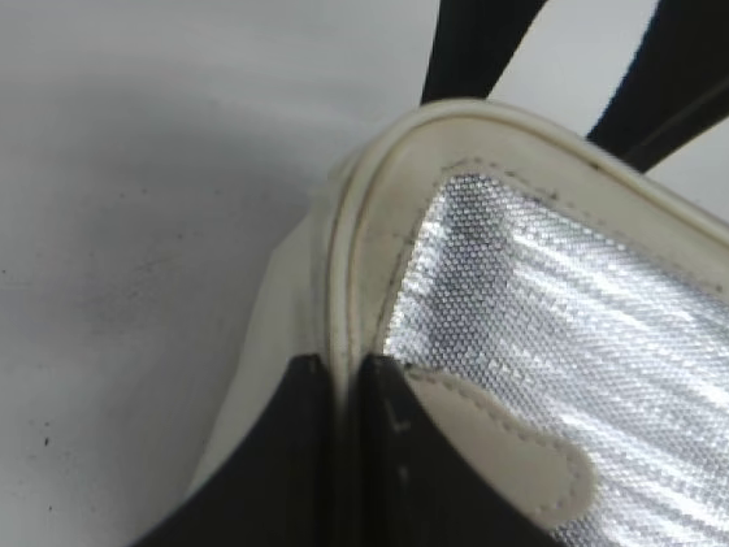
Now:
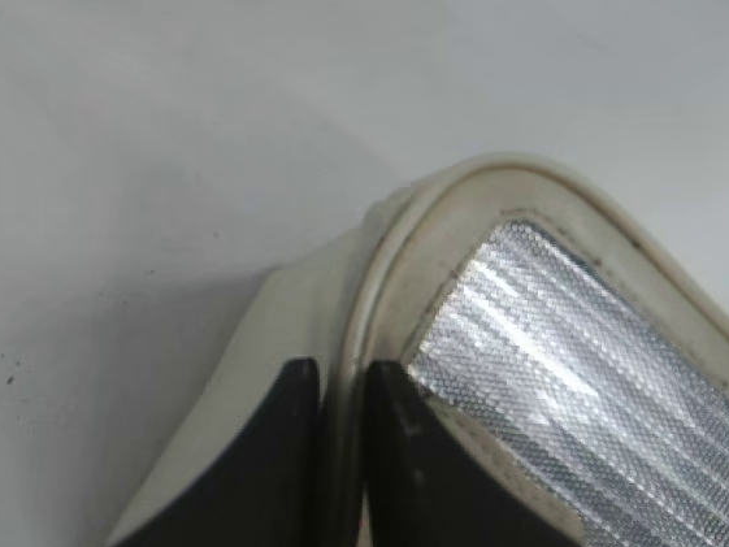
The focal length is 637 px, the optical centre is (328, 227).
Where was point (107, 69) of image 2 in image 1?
[29, 142]
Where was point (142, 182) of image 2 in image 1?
[104, 232]
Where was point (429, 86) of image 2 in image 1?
[337, 24]
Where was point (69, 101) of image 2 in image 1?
[8, 187]
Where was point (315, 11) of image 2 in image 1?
[198, 0]
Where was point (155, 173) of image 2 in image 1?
[113, 219]
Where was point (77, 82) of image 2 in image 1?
[7, 166]
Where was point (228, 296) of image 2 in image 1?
[227, 303]
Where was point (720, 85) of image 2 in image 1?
out of view
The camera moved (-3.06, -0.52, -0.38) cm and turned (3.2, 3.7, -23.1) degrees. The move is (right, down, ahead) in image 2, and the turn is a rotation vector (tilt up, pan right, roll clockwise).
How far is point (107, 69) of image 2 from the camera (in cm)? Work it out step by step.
In image 1: (29, 142)
Lens distortion: small
With the camera's turn undone = (29, 142) rotated by (-3.2, -3.7, 23.1) degrees = (34, 54)
Disparity in x = 34 − 107 = -73 px
Pixels from centre = 34 − 328 = -294 px
Depth = (focal length × move right − pixels from centre × move ahead) / disparity = (637 × (-3.06) − (-294) × (-0.38)) / (-73) = (-1949.22 − 111.72) / (-73) = -2060.94 / (-73) = 28.2 cm
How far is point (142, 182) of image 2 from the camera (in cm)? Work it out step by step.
In image 1: (104, 232)
Lens distortion: small
With the camera's turn undone = (104, 232) rotated by (-3.2, -3.7, 23.1) degrees = (68, 169)
Disparity in x = 68 − 142 = -74 px
Pixels from centre = 68 − 328 = -260 px
Depth = (focal length × move right − pixels from centre × move ahead) / disparity = (637 × (-3.06) − (-260) × (-0.38)) / (-74) = (-1949.22 − 98.8) / (-74) = -2048.02 / (-74) = 27.7 cm
